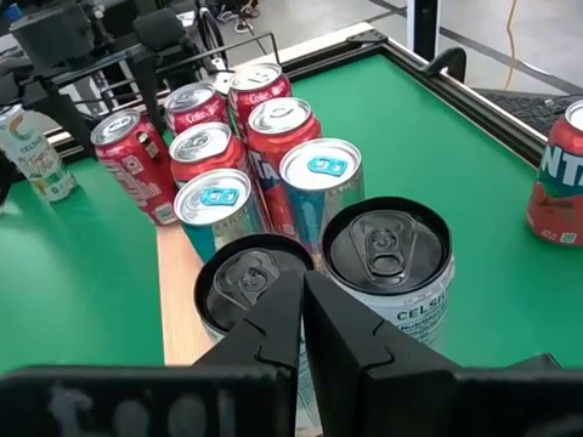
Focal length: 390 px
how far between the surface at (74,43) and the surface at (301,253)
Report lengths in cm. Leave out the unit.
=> 26.6
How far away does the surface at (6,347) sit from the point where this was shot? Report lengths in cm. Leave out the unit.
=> 41.9
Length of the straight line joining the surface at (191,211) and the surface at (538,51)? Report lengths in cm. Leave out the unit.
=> 275.4
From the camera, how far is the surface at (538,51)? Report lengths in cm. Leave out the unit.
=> 236.2
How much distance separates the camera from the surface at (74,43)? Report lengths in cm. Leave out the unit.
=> 30.2
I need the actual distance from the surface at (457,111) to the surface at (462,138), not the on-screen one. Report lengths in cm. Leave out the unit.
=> 6.7
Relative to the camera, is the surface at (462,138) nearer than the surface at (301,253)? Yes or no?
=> No
